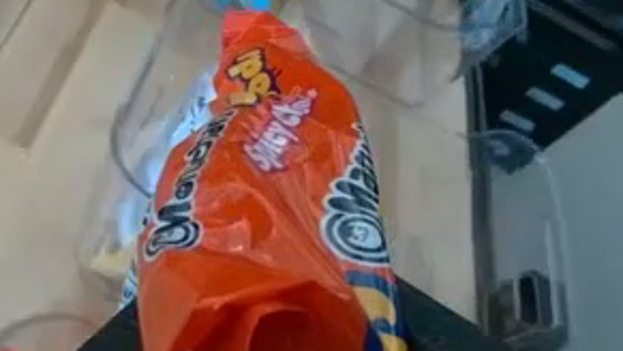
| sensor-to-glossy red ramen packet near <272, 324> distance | 8 cm. |
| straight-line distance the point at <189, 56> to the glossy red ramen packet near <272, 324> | 44 cm. |
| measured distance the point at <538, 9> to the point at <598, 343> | 155 cm. |
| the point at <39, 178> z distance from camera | 38 cm. |
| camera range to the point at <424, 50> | 66 cm. |
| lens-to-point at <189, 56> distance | 49 cm. |
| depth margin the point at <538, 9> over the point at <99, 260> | 42 cm. |
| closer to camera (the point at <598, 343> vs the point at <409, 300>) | The point at <409, 300>. |
